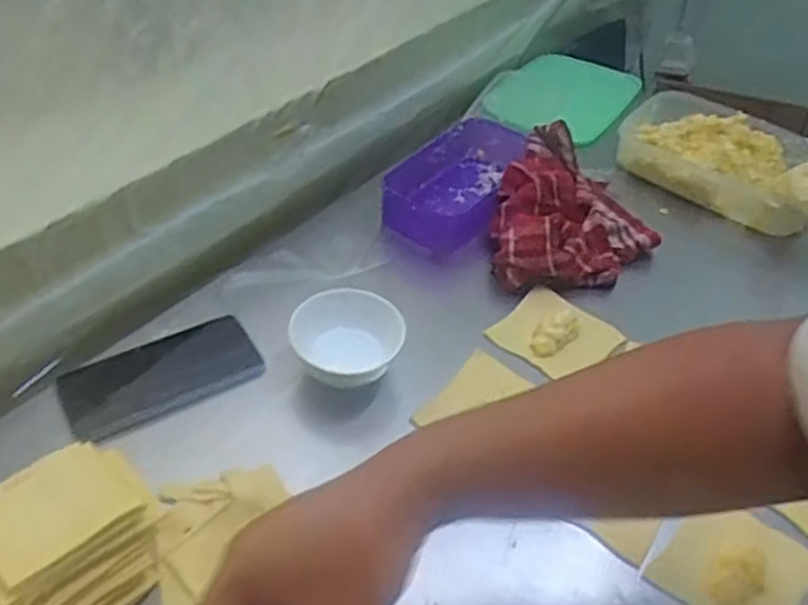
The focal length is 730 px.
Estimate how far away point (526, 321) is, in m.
0.71
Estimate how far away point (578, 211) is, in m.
0.78
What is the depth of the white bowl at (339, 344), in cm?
65.1
